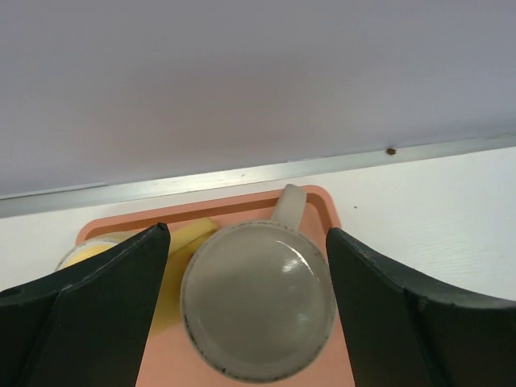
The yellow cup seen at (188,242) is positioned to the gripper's left.
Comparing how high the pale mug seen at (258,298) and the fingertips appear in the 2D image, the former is lower.
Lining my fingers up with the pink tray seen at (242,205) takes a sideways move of 0.9 centimetres to the left.
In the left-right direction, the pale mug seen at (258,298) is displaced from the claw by 0.6 centimetres to the right.
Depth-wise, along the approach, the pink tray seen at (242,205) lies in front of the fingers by 9.4 centimetres.
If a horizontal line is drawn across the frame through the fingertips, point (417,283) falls below it.
